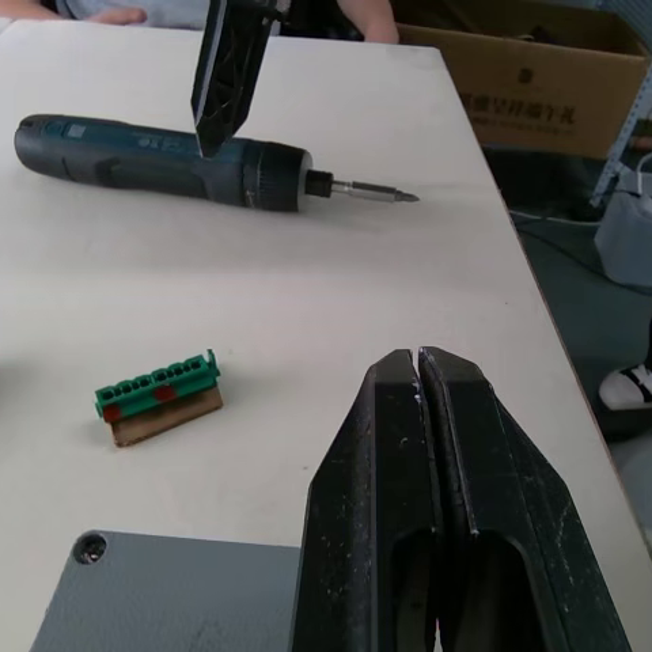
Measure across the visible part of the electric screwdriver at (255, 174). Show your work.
Physical span ≈ 23.6 cm
Opposite edges: (16, 140), (416, 197)
Span in pixels = sqrt((416 - 16)^2 + (197 - 140)^2) = 404 px
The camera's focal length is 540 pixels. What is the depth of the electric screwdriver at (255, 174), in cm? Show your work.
Distance = focal length * physical span / span in pixels = 540 * 23.6 / 404 = 31.5 cm
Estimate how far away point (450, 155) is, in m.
0.388
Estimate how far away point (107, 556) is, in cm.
13.2
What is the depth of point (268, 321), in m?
0.264
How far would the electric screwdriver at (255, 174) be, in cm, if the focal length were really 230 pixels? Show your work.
Distance = focal length * physical span / span in pixels = 230 * 23.6 / 404 = 13.4 cm
